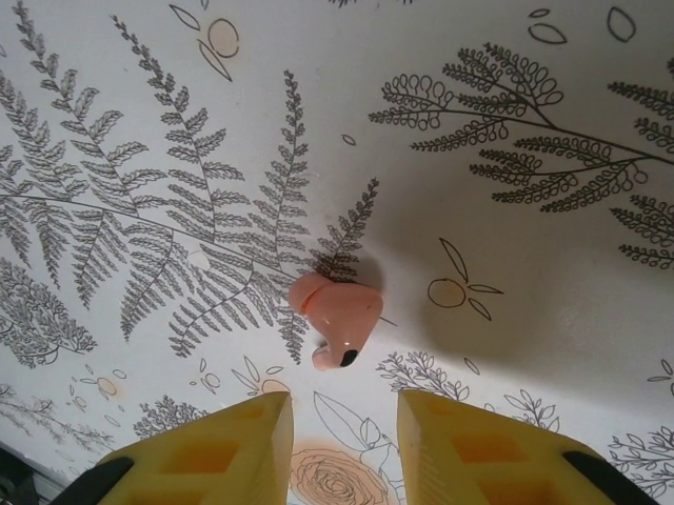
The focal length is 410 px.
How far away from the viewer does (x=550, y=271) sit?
85mm

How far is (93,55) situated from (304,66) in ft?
0.181

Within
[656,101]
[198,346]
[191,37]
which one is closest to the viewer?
[656,101]

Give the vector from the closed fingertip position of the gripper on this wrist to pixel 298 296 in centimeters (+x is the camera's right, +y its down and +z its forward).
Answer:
(-1.1, -2.5, 0.4)

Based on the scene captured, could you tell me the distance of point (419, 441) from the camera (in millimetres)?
70

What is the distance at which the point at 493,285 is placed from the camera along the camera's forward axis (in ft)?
0.296

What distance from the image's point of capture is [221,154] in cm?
9.8

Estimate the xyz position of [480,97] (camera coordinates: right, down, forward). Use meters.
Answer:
(0.026, -0.028, 0.075)

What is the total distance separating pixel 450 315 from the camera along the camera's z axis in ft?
0.319

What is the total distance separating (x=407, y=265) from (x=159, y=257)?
0.073m

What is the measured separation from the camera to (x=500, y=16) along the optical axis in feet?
0.224

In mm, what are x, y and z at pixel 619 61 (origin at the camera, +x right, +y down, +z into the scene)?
(45, -31, 66)

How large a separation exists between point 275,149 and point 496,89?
4.7cm

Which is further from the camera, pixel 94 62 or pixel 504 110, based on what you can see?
pixel 94 62

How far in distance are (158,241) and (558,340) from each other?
10.7 centimetres

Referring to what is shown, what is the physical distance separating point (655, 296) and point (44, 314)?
0.627ft

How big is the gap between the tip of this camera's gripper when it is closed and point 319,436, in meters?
0.047

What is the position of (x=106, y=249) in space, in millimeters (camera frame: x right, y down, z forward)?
(-73, -1, 127)

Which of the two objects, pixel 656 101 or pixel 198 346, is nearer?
pixel 656 101

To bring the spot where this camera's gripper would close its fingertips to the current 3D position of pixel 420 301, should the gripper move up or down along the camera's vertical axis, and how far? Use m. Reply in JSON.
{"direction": "up", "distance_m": 0.024}

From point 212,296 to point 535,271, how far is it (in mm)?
86

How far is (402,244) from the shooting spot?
0.093 m

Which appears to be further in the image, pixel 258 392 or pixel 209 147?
pixel 258 392

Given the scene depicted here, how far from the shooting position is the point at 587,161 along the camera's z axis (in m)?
0.073

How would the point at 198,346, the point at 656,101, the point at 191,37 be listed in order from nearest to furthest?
the point at 656,101 → the point at 191,37 → the point at 198,346

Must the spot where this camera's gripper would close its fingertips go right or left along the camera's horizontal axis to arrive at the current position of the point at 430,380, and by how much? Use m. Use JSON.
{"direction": "right", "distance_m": 0.022}

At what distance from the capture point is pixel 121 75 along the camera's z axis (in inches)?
3.83
